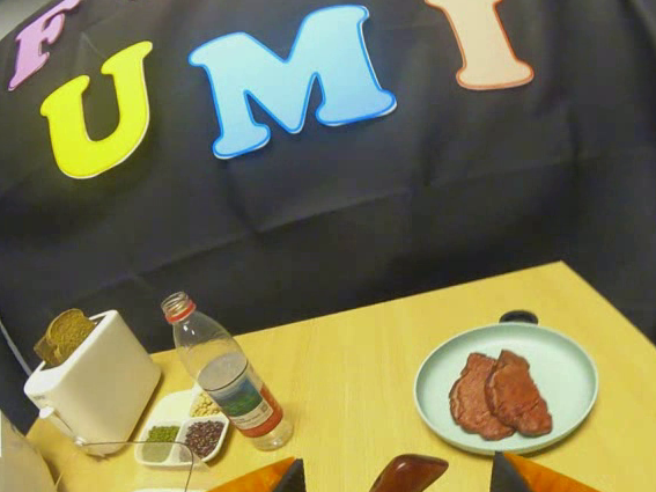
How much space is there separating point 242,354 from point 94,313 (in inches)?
26.74

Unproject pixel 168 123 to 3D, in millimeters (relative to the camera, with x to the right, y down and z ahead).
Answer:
(-340, -298, 697)

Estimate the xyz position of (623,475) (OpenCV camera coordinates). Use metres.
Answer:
(0.244, 0.213, 0.183)

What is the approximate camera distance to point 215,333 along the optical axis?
35.3 cm

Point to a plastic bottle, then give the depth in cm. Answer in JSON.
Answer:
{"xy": [226, 374], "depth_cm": 34.5}

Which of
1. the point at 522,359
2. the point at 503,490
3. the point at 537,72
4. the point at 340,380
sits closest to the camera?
the point at 503,490

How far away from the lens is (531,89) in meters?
0.593

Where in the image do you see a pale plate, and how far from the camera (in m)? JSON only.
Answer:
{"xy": [567, 386], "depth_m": 0.303}

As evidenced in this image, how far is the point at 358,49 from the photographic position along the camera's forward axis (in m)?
0.635

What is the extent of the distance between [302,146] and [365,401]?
0.509 m

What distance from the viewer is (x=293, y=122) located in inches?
26.68

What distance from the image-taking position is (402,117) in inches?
25.48

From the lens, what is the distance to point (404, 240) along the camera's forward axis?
0.695m

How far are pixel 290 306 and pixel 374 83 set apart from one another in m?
0.521

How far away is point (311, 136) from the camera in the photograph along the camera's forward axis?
67.8 centimetres

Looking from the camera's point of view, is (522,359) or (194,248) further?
(194,248)

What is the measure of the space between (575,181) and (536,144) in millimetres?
116

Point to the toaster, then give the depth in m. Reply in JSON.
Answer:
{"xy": [98, 391], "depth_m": 0.455}

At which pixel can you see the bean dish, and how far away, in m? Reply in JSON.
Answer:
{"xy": [194, 438], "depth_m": 0.425}

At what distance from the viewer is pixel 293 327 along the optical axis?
65.5 centimetres

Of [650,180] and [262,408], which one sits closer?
[262,408]
